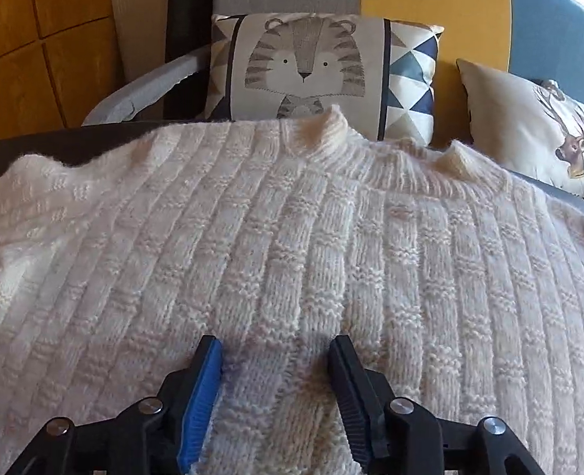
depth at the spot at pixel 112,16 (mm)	933
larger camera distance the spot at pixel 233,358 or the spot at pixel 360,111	spot at pixel 360,111
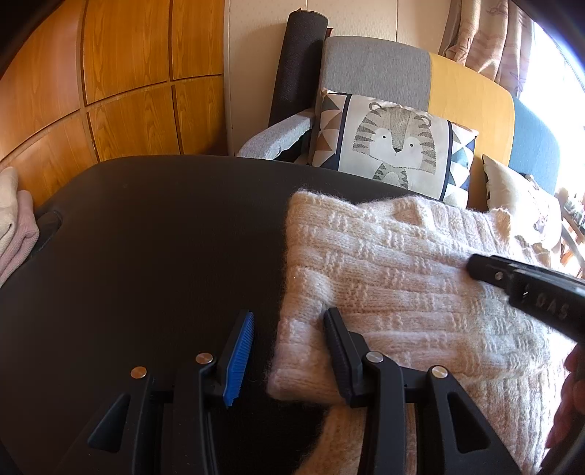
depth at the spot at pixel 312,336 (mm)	104
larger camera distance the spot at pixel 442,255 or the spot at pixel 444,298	spot at pixel 442,255
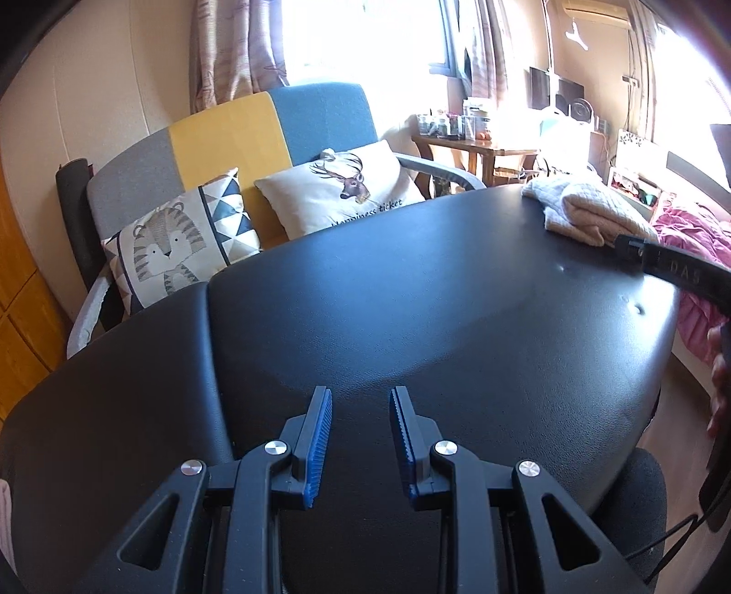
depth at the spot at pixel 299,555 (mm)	112
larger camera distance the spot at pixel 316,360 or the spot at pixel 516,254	spot at pixel 516,254
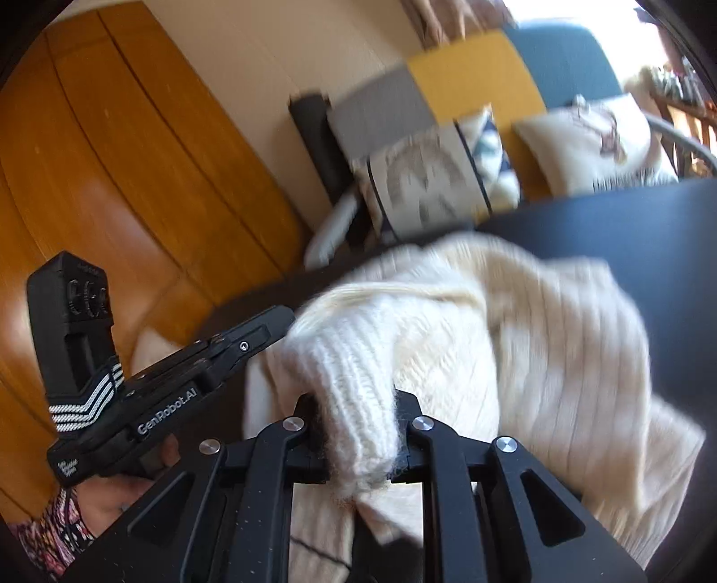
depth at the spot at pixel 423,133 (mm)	736
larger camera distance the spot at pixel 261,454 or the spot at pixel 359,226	spot at pixel 359,226
